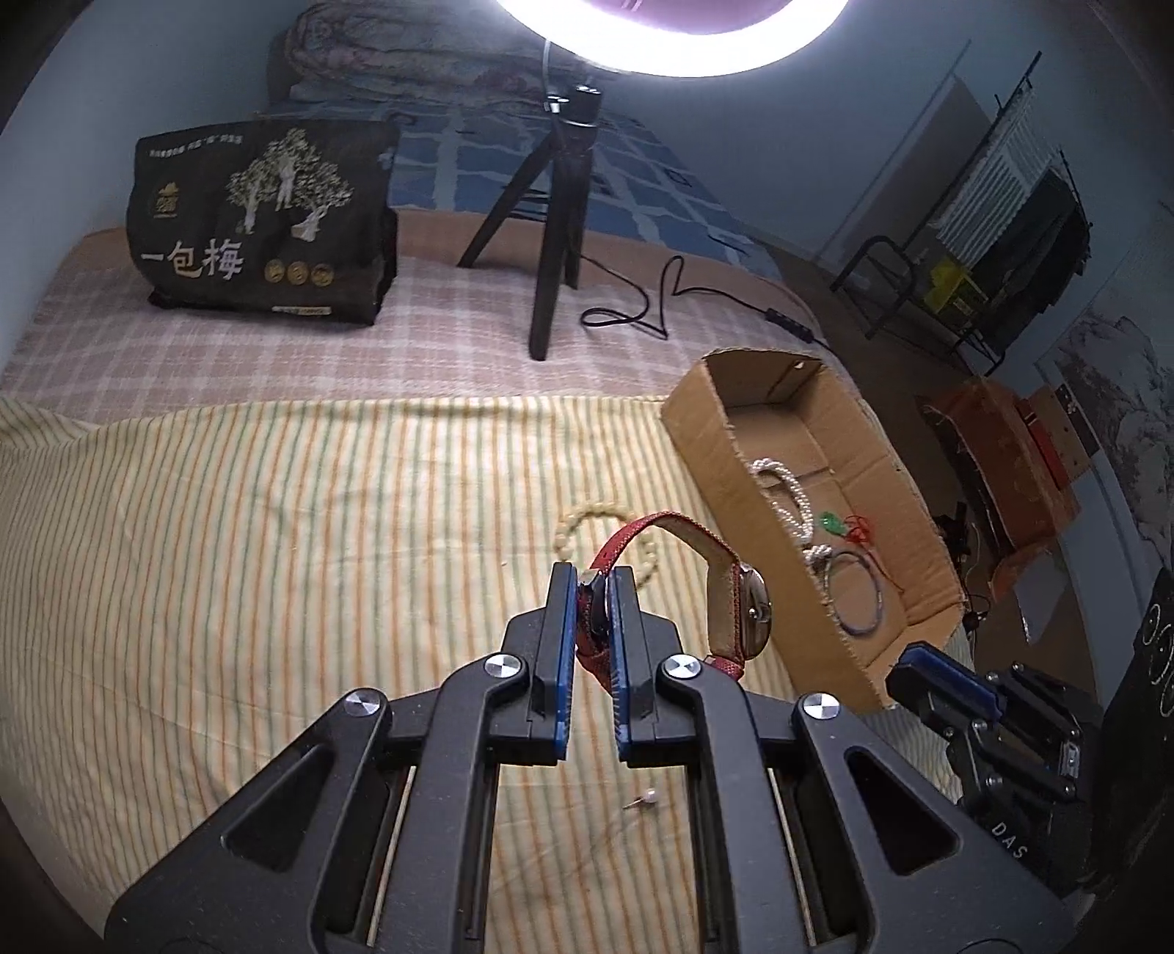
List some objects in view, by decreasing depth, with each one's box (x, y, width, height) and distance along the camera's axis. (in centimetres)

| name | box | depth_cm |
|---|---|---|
| cardboard box | [662, 350, 301, 363] | 36.6 |
| white pearl bracelet | [750, 458, 84, 111] | 31.1 |
| black tripod | [458, 85, 144, 275] | 24.6 |

